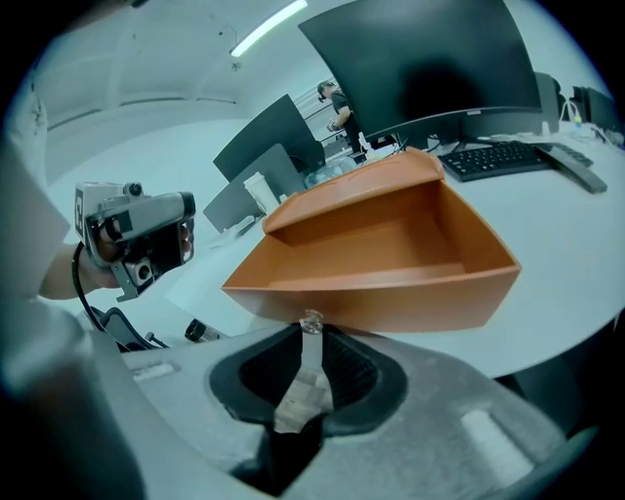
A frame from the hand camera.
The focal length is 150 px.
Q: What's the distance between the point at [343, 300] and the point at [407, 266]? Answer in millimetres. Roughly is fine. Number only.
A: 85
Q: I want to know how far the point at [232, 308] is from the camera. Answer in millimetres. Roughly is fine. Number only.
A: 242
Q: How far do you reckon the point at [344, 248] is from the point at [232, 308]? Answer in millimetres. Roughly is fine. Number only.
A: 225
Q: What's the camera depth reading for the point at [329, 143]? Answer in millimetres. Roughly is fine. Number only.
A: 3147
